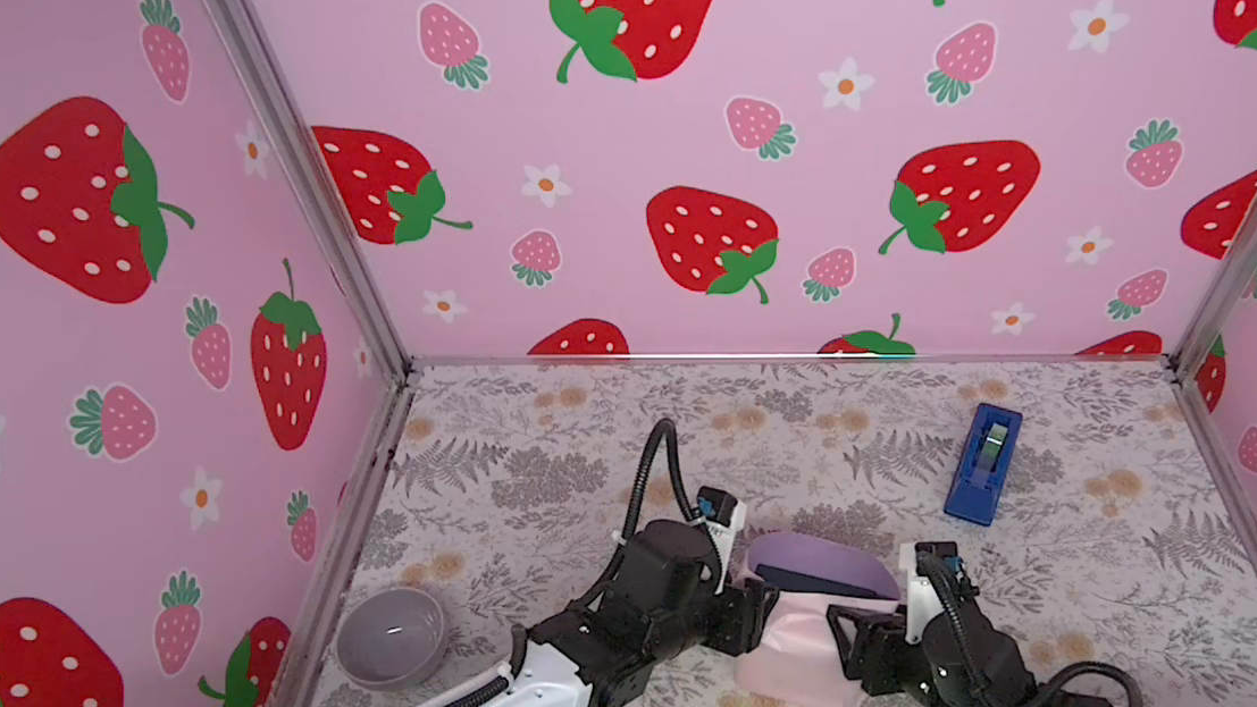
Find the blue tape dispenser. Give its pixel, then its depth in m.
(982, 466), 1.045 m
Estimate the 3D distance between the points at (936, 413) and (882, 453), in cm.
11.1
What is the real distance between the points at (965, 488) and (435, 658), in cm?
64.3
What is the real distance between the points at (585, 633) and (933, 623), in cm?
27.6
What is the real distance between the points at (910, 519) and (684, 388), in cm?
37.9
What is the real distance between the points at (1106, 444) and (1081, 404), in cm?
7.4
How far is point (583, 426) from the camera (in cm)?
116.6
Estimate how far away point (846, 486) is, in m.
1.10
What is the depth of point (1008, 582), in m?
1.01
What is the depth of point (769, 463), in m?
1.13
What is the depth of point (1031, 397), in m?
1.20
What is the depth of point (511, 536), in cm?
104.9
